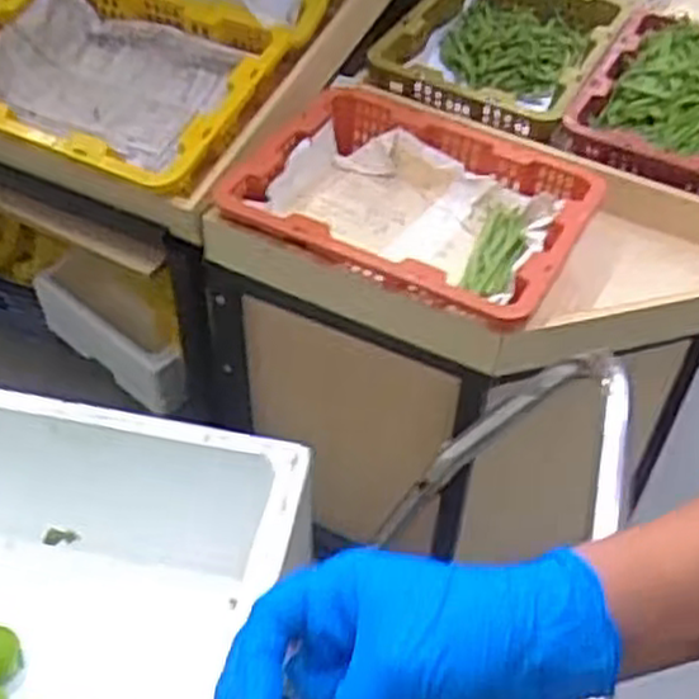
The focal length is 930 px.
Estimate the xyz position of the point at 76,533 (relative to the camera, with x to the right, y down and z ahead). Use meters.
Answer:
(-0.367, 0.248, 1.291)

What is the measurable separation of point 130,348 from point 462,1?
0.776 metres

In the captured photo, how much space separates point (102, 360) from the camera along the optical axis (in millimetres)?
1642

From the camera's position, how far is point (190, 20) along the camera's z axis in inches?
48.46

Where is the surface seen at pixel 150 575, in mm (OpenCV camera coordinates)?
(-274, 312, 1315)

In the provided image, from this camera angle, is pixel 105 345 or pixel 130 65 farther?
pixel 105 345

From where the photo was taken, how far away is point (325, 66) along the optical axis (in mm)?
1292

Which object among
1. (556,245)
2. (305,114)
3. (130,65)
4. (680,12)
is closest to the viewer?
(556,245)

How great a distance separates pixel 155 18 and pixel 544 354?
70.2cm

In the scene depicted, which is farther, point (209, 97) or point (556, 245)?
point (209, 97)

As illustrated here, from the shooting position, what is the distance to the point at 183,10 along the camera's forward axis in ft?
4.059

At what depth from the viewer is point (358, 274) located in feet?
3.314

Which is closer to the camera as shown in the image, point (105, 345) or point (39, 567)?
point (39, 567)

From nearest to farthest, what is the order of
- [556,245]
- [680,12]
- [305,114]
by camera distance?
[556,245]
[305,114]
[680,12]

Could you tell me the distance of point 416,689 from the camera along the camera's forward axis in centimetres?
35.8

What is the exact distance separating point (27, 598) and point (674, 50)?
48.23 inches

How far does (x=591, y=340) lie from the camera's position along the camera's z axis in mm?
1015

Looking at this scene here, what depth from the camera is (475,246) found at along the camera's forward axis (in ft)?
3.556

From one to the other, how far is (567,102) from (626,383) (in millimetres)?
617

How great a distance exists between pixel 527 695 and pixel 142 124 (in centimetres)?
101.2

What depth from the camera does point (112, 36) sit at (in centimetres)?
129.7

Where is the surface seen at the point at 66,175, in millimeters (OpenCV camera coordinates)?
(-339, -209, 1138)

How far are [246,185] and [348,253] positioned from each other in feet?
0.526
